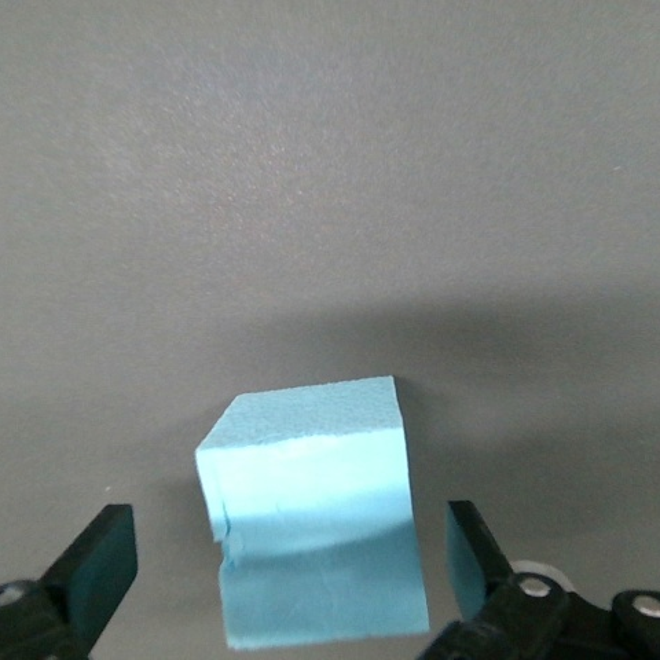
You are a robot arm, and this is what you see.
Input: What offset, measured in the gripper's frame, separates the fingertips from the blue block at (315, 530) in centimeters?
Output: Right by 0.8 cm / up by 1.4 cm / back by 2.4 cm
